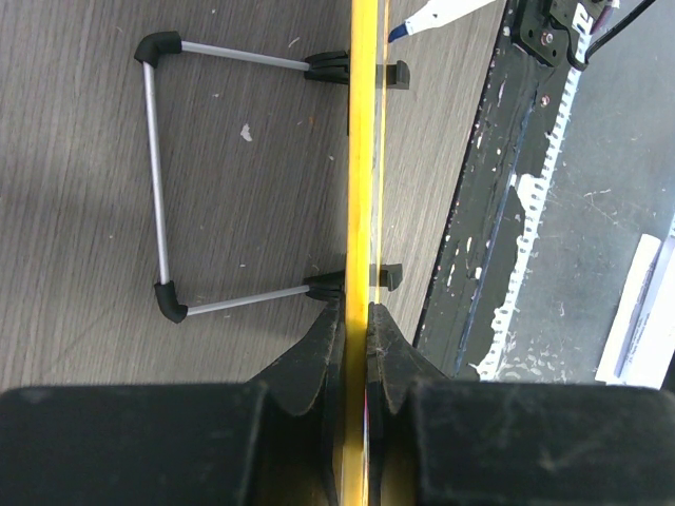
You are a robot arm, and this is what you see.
Give the depth of the spot at pixel [616, 211] relative to the camera. (Unit: centimeters) Digits only. 54.8
Give the depth of the spot at pixel [240, 312] relative to the camera. (Unit: centimeters) Digits only. 30.4
Give the depth of the spot at pixel [599, 202] relative to the camera. (Unit: centimeters) Digits only. 52.2
